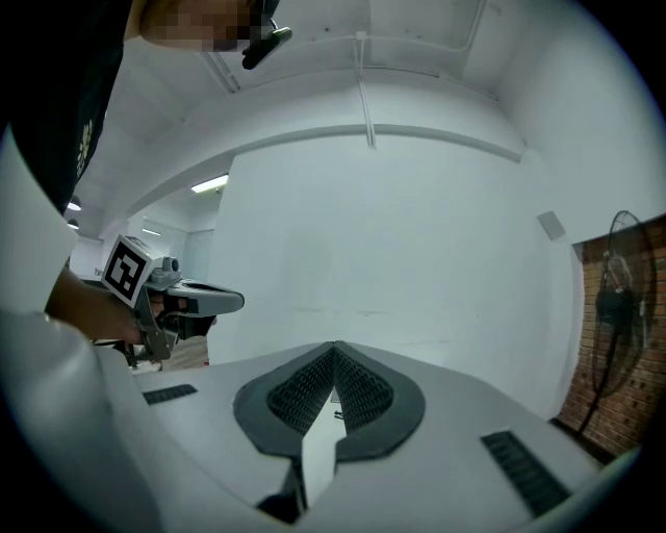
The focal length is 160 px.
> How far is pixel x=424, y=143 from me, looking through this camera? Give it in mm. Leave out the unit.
785
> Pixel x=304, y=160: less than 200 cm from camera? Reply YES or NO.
YES
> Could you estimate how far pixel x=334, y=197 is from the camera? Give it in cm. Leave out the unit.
80.6
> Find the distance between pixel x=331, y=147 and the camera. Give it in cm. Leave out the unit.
85.8
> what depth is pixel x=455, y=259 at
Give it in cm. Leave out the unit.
67.9
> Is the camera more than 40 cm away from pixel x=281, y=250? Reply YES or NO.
YES
